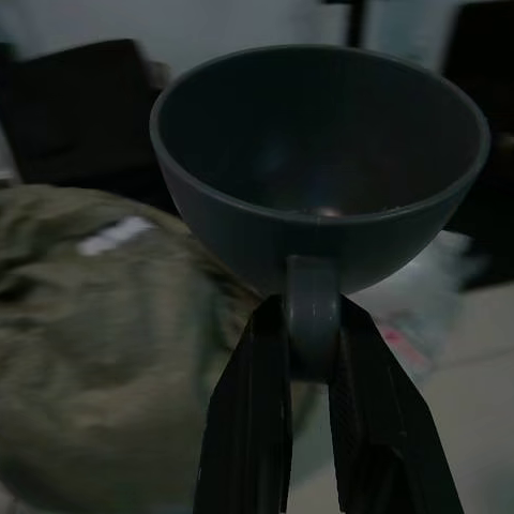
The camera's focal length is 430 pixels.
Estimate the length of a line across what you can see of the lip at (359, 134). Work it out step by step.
Real size ≈ 9.5 cm
Edges: (150, 134), (489, 134)
Size in the image = 489 - 150 = 339 px
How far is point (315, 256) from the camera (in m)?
0.100
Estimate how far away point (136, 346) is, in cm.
53.9
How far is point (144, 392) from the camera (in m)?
0.531
